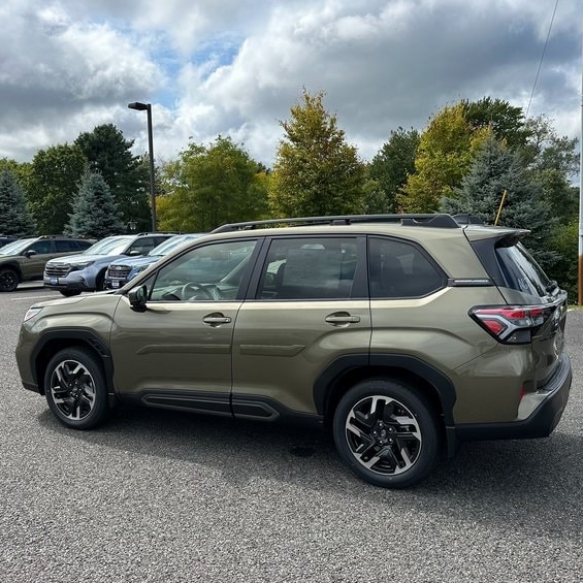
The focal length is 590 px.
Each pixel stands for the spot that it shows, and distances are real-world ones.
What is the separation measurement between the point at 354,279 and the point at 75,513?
2.16 metres

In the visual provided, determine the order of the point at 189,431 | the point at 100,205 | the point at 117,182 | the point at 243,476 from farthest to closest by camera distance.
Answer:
the point at 117,182 → the point at 100,205 → the point at 189,431 → the point at 243,476

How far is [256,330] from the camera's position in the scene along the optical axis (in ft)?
12.8

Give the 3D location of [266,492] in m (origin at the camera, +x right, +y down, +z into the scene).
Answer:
(-0.15, 1.24, 3.62)

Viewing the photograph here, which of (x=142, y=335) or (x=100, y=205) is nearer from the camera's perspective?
(x=142, y=335)

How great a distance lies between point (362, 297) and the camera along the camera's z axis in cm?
369

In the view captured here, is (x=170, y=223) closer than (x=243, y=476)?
No

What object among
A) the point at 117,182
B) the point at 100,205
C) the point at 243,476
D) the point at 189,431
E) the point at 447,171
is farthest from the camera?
the point at 117,182

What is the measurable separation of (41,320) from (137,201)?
57.7 meters

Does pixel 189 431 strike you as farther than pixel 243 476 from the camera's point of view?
Yes

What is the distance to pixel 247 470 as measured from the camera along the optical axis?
396 cm

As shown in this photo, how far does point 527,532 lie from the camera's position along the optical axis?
10.2 ft

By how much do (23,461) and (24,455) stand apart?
4.8 inches

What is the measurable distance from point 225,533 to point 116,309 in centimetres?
208

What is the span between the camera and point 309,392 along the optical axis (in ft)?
12.3

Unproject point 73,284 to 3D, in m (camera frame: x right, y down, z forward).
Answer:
(-5.56, -0.18, 15.05)

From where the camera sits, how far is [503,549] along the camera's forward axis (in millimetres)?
2933

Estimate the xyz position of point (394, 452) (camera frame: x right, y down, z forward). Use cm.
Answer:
(63, 99, 359)

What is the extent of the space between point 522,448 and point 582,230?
11.4 meters

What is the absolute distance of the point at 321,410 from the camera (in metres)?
3.77

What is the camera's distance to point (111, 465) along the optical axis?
4061 millimetres

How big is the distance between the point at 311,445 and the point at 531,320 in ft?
6.21

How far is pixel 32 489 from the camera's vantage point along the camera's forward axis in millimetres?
3683
